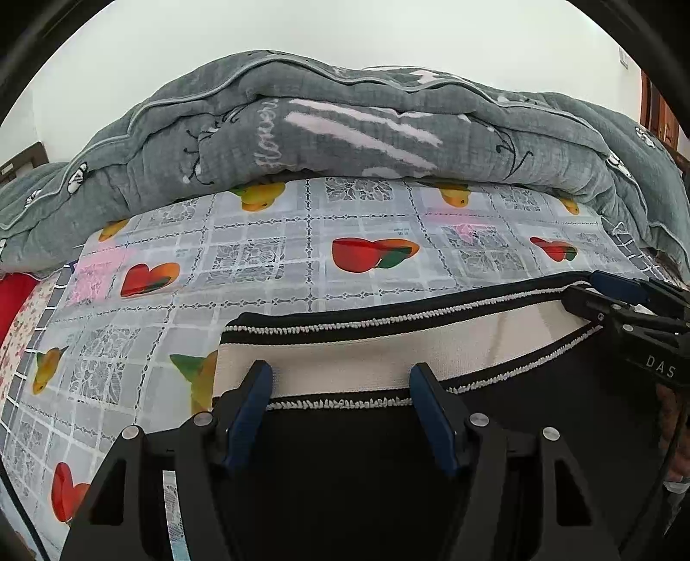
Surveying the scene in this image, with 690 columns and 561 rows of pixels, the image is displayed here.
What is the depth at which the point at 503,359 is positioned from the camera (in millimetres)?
116

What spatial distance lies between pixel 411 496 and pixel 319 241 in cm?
22.6

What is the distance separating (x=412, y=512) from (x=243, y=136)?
14.22 inches

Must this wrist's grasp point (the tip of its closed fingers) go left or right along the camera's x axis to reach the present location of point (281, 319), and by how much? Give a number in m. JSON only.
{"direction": "left", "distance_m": 0.028}

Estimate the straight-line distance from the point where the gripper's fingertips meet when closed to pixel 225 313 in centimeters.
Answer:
11.0

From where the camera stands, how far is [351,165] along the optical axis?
27.9 centimetres

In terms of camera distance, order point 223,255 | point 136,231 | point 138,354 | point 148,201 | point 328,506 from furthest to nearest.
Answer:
point 148,201, point 136,231, point 223,255, point 138,354, point 328,506

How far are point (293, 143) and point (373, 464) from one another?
300mm

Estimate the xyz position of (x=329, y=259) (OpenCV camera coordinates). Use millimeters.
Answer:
(-10, -35, 238)

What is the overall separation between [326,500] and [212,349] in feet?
0.404

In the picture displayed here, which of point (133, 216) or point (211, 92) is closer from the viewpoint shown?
point (211, 92)

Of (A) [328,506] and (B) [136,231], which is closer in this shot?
(A) [328,506]

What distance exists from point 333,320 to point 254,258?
0.496ft

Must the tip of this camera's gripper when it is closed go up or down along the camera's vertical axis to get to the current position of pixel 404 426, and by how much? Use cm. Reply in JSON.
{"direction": "down", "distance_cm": 2.0}

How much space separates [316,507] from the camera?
0.082m

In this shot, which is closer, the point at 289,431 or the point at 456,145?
the point at 289,431

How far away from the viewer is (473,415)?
74mm

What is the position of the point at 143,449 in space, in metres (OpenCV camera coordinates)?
(-0.061, 0.047, 0.055)

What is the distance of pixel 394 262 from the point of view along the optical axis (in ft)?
0.760

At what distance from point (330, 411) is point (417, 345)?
0.051 m

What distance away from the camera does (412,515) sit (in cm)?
7.8

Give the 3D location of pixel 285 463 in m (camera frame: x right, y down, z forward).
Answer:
(-0.023, 0.068, 0.093)

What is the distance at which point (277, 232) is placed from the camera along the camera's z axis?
0.266 meters

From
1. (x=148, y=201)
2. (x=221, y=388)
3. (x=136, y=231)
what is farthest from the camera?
(x=148, y=201)

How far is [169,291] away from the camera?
216 millimetres

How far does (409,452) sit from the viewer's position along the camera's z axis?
96 millimetres

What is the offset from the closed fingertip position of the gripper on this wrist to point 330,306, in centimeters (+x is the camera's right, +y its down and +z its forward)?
(-0.7, -2.9, 6.7)
